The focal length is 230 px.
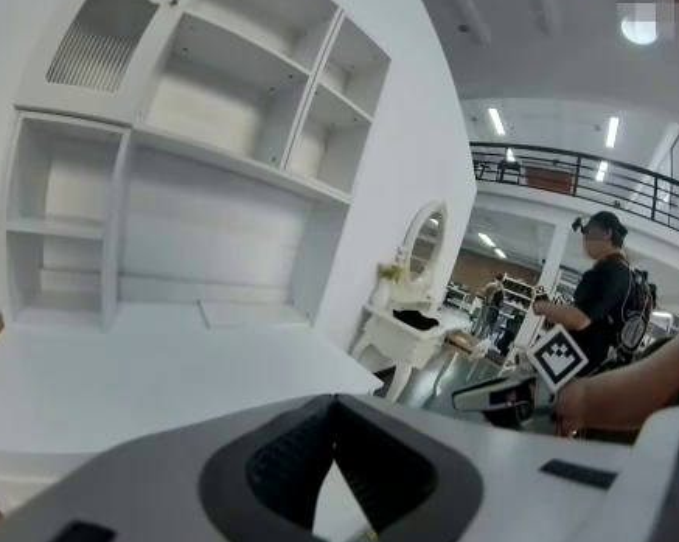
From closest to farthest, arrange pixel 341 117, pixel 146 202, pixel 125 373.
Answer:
pixel 125 373 → pixel 146 202 → pixel 341 117

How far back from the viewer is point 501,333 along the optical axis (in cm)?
391.7

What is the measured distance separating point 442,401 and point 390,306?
120.6 cm

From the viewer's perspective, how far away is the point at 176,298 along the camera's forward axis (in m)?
0.724

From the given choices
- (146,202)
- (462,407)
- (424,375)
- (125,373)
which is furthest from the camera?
(424,375)

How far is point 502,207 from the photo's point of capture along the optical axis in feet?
11.869

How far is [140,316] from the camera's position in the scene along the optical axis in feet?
1.864

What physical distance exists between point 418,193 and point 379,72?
2.903 feet

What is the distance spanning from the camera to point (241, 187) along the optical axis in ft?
2.576

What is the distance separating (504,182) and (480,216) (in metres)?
1.430

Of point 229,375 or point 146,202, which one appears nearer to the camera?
point 229,375

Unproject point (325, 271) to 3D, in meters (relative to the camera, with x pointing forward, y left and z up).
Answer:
(0.893, 0.053, 0.000)

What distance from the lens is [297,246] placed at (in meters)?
1.019

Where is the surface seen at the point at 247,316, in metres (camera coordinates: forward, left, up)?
(0.799, 0.331, -0.162)

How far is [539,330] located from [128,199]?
181.22 inches

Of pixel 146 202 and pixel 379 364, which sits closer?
pixel 146 202

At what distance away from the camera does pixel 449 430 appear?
0.072 metres

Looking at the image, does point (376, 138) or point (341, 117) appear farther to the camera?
point (376, 138)

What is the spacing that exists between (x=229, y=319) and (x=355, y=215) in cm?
79.0

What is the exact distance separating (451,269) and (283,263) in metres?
1.932

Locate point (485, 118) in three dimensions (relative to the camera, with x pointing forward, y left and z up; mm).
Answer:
(4465, -3400, 3564)

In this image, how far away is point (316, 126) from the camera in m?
0.879

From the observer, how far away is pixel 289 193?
917mm
